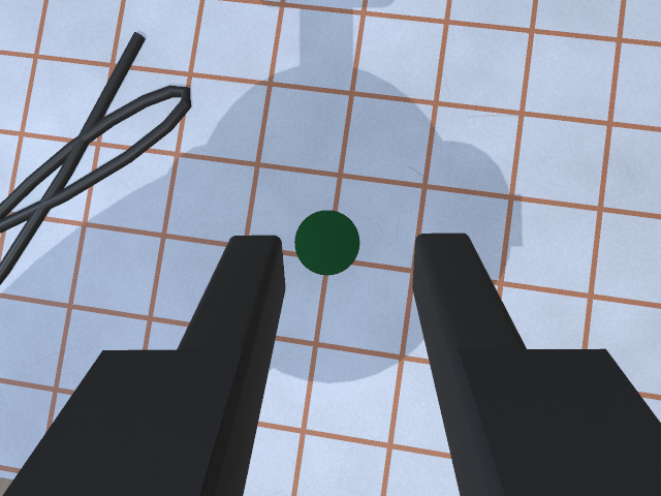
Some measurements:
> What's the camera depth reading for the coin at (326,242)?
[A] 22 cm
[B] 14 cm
[B] 14 cm
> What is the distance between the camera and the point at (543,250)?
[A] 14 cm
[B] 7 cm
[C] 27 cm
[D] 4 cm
[A] 14 cm
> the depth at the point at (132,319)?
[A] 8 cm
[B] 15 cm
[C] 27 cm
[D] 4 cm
[B] 15 cm
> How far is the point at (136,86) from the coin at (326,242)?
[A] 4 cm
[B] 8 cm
[B] 8 cm
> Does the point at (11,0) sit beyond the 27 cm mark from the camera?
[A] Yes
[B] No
[B] No
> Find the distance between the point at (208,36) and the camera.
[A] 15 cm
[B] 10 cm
[A] 15 cm
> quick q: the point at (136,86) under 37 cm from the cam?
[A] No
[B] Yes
[B] Yes
